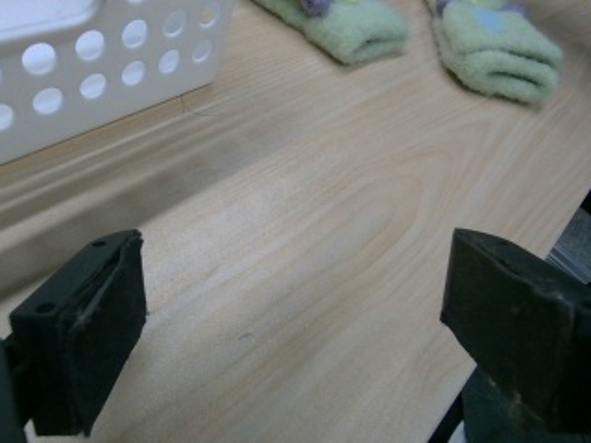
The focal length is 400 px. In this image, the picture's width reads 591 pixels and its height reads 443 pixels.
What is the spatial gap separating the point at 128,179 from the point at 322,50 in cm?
13.5

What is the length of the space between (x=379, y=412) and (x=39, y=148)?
5.36 inches

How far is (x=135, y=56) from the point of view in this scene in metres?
0.126

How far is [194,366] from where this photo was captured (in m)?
0.108

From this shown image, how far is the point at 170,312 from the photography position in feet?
0.374

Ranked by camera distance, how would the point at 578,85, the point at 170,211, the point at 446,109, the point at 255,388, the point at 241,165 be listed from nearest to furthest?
1. the point at 255,388
2. the point at 170,211
3. the point at 241,165
4. the point at 446,109
5. the point at 578,85

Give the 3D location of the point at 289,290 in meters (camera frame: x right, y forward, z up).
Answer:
(-0.002, 0.132, -0.023)

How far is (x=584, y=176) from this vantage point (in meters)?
0.232

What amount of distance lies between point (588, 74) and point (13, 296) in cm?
37.7

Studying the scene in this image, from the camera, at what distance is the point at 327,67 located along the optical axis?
21.1 cm

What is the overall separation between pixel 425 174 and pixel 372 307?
7.8 centimetres

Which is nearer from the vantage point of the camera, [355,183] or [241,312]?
[241,312]

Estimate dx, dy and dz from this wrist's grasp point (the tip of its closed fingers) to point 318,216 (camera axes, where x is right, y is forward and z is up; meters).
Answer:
(0.007, 0.040, 0.008)

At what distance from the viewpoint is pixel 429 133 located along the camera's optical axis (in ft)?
0.679

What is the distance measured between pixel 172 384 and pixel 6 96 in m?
0.091

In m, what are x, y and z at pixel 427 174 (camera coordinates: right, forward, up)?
(0.060, 0.189, 0.022)

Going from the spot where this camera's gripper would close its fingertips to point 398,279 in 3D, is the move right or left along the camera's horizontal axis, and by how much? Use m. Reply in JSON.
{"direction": "right", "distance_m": 0.036}

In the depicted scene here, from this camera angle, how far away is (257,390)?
4.35 inches

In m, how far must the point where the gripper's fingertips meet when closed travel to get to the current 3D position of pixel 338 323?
0.035

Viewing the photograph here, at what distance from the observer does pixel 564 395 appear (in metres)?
0.066

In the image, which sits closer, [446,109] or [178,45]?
[178,45]

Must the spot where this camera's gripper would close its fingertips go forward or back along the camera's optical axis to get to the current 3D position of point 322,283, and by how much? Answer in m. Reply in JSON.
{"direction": "forward", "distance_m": 0.024}

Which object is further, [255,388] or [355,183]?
[355,183]

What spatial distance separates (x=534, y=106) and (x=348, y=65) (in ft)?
0.415

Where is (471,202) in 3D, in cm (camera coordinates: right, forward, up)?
(8.0, 18.9, 0.9)

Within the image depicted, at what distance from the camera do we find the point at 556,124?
0.254 m

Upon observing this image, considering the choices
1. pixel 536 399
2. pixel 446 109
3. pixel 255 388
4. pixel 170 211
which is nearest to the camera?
pixel 536 399
